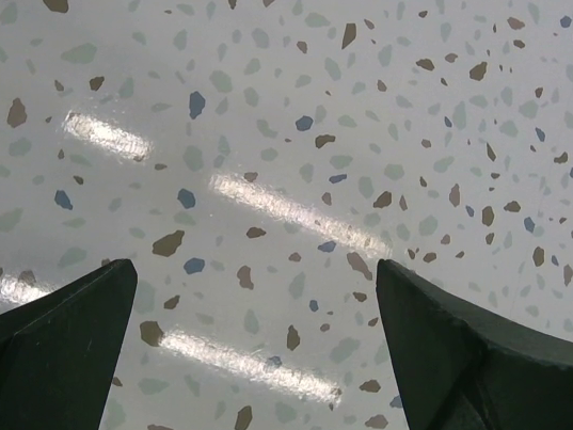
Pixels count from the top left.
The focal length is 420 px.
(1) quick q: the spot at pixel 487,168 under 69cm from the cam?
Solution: Yes
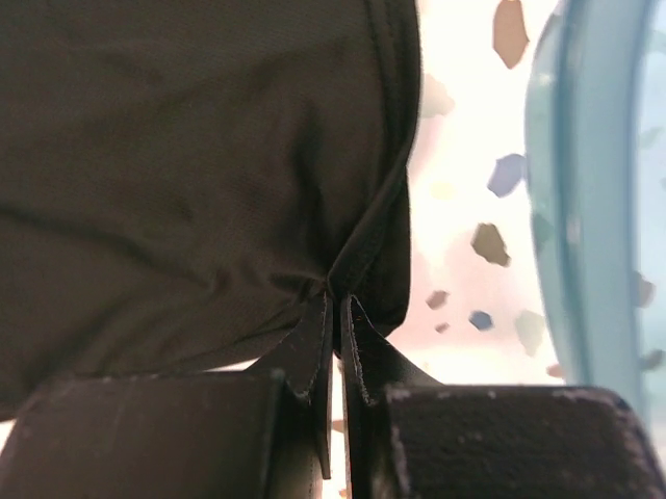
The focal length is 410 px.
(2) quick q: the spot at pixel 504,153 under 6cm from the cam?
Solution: No
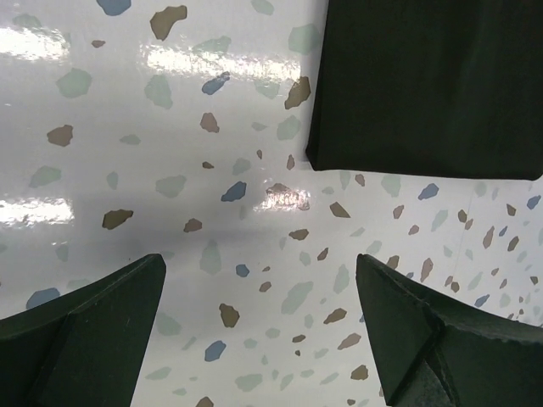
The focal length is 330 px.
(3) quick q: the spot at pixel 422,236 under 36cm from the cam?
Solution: Yes
